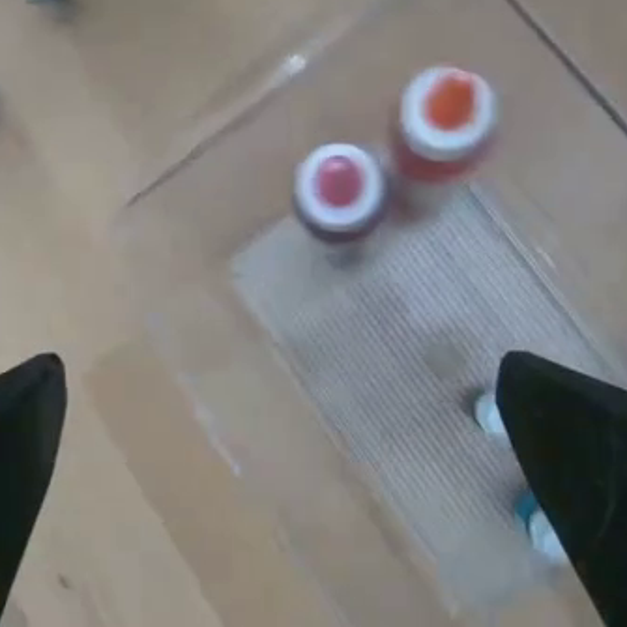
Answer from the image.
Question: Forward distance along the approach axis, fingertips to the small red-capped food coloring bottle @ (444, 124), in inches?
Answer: Counting only the direction the gripper points, the small red-capped food coloring bottle @ (444, 124) is ahead of the jaw tips by 3.9 inches.

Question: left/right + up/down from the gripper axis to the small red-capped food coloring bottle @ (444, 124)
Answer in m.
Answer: The sideways and vertical offset from the gripper's axis to the small red-capped food coloring bottle @ (444, 124) is 0.056 meters to the right and 0.038 meters up.

